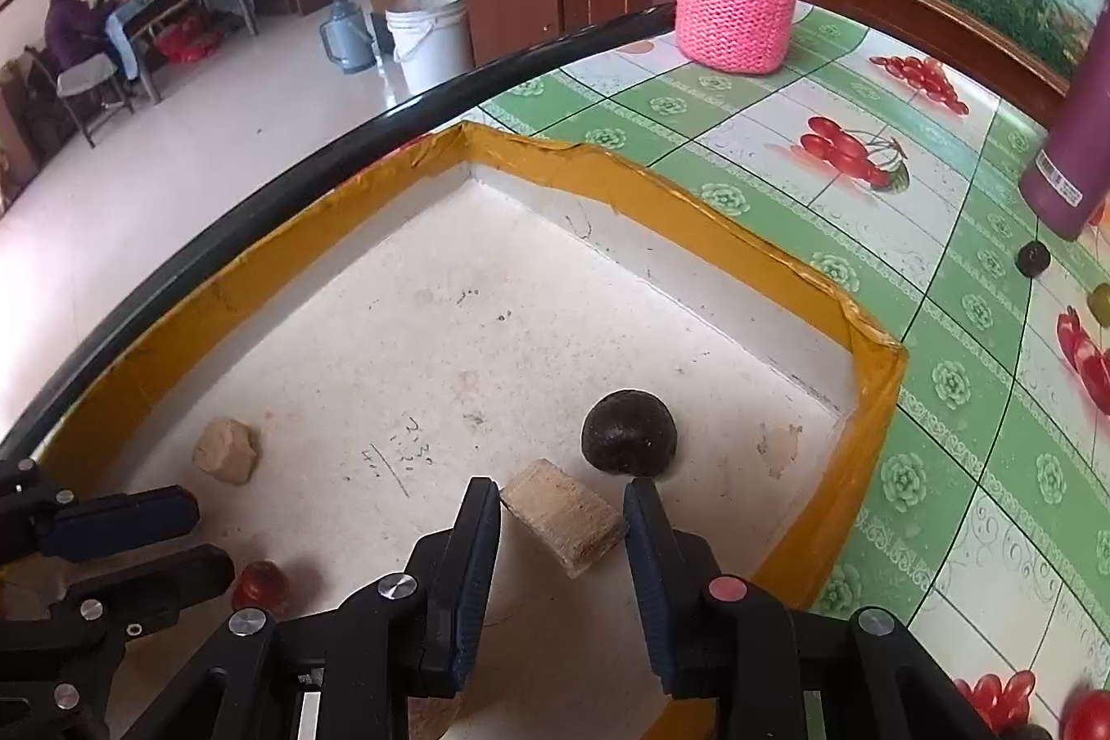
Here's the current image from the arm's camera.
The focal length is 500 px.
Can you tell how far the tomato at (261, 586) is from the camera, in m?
0.11m

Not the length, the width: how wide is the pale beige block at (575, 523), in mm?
15mm

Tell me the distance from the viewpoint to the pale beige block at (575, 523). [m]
0.10m

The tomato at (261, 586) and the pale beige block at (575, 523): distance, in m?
0.08m

